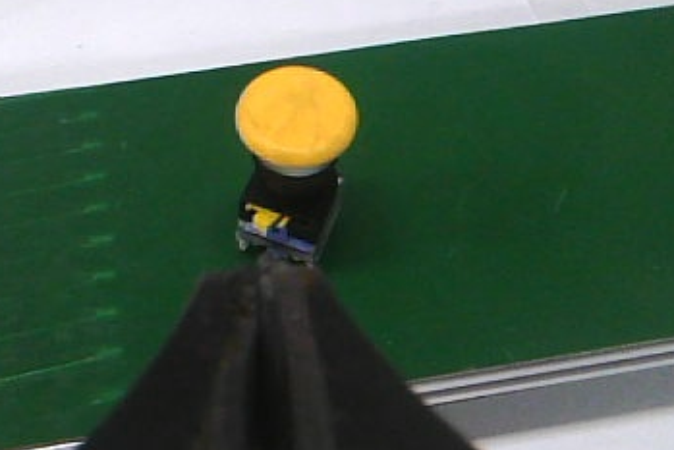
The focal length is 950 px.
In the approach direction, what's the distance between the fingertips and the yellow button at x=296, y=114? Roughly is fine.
Still 0.18 m.
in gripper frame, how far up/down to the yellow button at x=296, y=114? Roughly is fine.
Go 0.03 m down.
